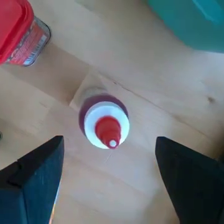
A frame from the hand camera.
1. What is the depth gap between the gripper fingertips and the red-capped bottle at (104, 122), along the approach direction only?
9 mm in the pointing direction.
